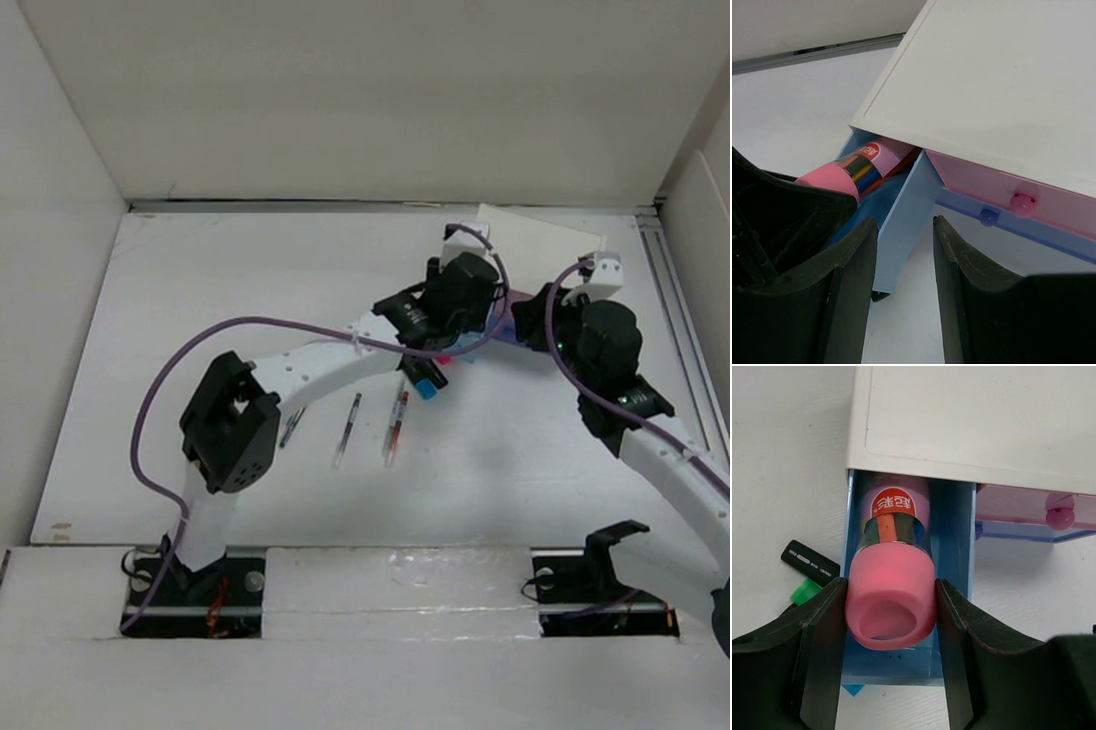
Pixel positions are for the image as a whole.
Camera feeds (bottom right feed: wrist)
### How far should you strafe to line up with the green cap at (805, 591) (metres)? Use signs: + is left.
0.089

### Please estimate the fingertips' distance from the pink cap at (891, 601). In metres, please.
0.027

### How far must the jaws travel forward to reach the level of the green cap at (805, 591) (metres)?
0.069

